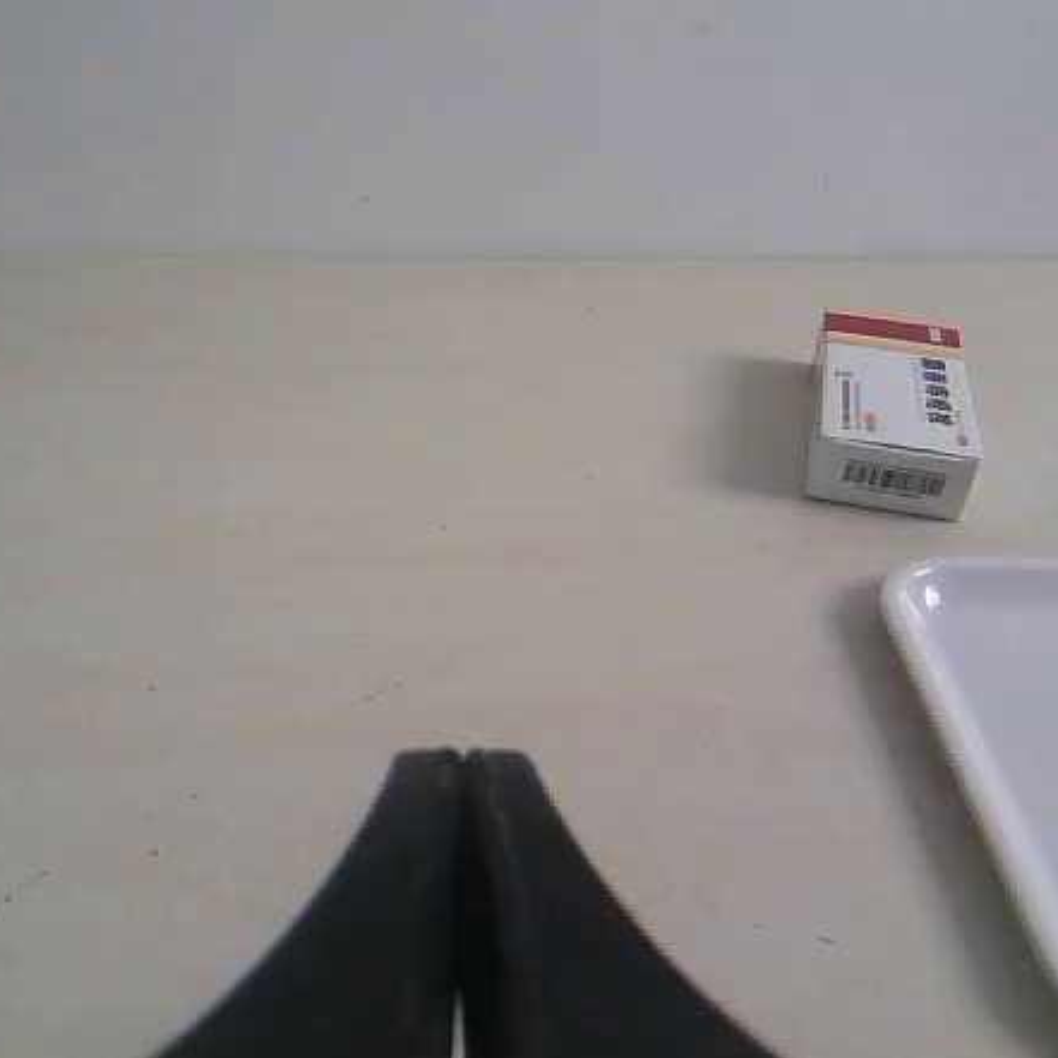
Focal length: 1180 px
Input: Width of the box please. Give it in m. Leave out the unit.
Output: 0.062
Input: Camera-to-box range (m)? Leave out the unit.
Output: 0.470
